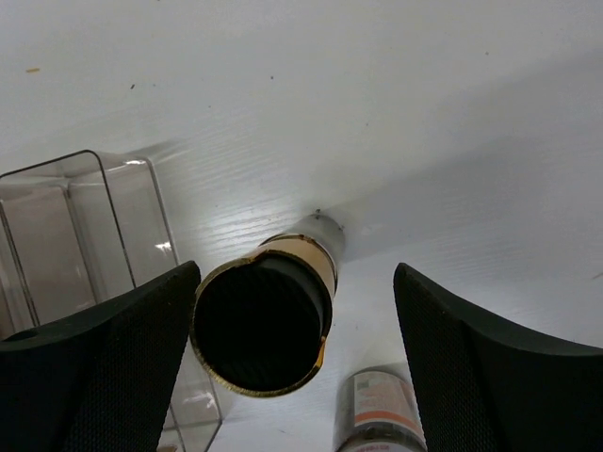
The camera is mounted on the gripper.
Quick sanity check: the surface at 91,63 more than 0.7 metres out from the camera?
no
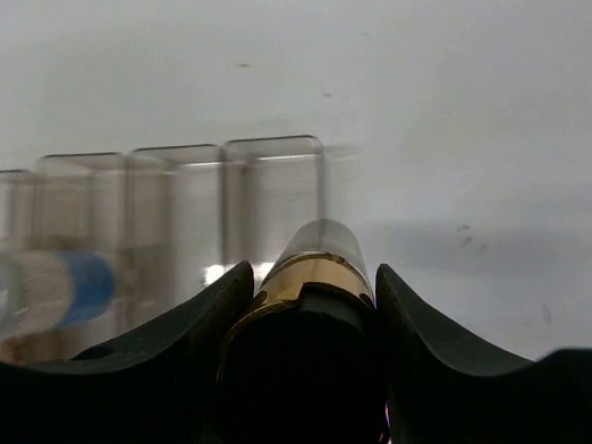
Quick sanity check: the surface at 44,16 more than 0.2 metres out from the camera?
yes
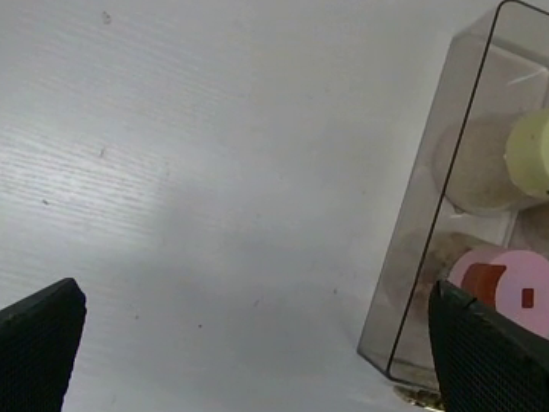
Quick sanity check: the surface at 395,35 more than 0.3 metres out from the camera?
yes
